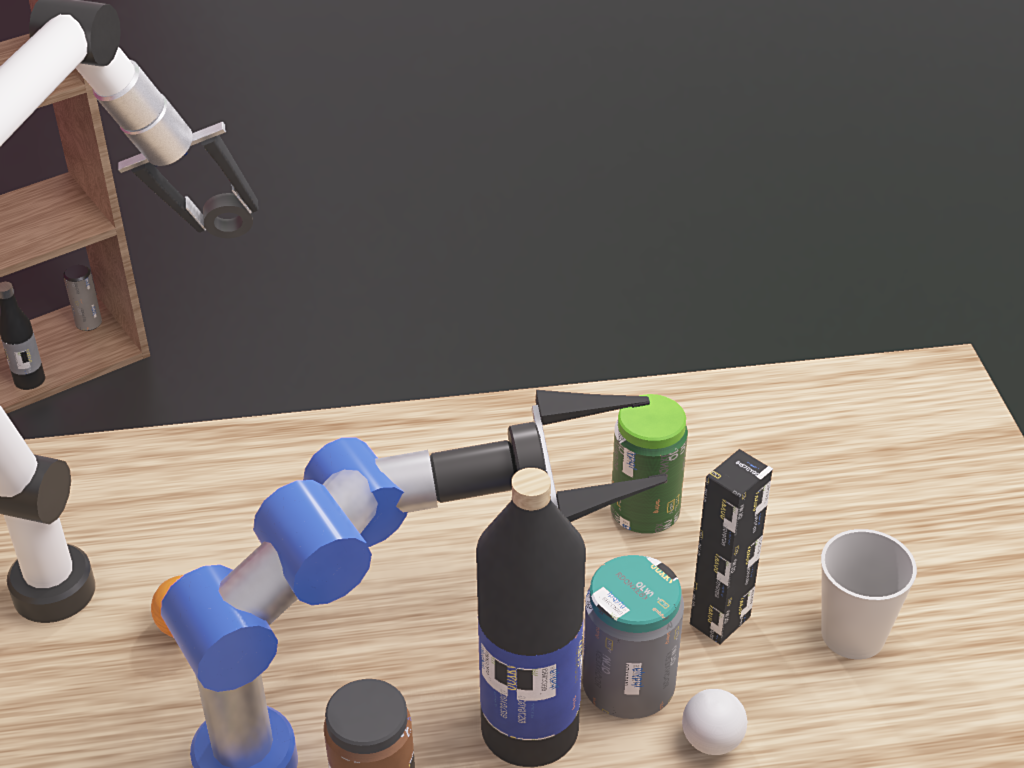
Going straight from the box at pixel (729, 545) to the bottle at pixel (530, 626) covers 23 cm.
The z-distance from the camera to pixel (461, 133) is 374 cm.
Between pixel (47, 451) and the box at pixel (729, 545), the lens is nearest to the box at pixel (729, 545).
Along the camera's viewing axis, the bottle at pixel (530, 626) is 124 cm out.
